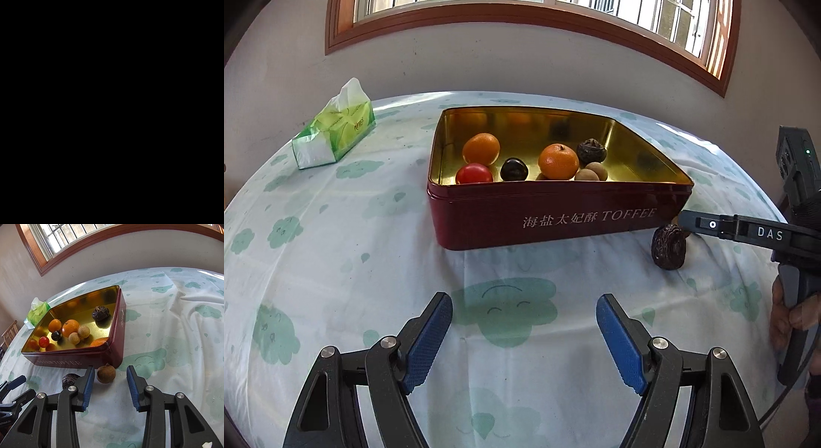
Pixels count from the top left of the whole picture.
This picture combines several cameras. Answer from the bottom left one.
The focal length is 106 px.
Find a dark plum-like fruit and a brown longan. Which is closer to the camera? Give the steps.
Dark plum-like fruit: pixel (56, 335), depth: about 22.9 cm
Brown longan: pixel (106, 373), depth: about 11.5 cm
Compare the depths: 11.5 < 22.9
Closer to the camera: brown longan
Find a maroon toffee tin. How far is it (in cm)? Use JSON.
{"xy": [93, 357], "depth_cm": 12.8}
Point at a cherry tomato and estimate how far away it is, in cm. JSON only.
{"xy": [44, 341], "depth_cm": 22.8}
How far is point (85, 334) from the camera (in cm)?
19.6
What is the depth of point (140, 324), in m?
0.183
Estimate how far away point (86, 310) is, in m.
0.285
